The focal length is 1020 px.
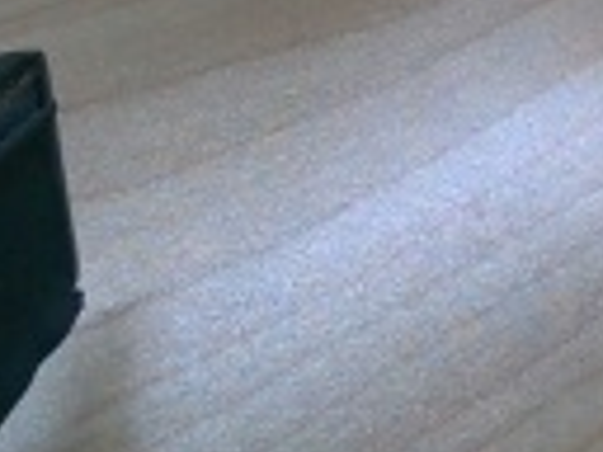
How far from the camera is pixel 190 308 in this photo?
125 millimetres

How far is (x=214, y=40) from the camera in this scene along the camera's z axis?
0.455 ft

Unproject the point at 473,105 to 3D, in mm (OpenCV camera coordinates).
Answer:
(23, -16, 136)

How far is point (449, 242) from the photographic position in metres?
0.129

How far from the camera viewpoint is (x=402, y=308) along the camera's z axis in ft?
0.413

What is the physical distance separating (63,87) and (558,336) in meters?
0.070

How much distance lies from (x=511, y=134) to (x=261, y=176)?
0.110 feet

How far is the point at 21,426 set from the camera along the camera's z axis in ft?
0.394

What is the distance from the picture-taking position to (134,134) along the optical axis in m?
0.133

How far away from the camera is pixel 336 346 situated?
12.4cm

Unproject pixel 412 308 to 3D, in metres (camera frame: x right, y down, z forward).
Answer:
(0.014, 0.010, 0.126)

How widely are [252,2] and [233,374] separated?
2.00 inches

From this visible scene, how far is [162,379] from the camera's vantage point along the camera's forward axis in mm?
122

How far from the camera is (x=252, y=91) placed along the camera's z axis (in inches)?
5.35

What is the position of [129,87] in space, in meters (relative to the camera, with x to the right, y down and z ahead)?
(-0.021, -0.018, 0.136)

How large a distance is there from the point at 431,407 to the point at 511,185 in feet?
0.101
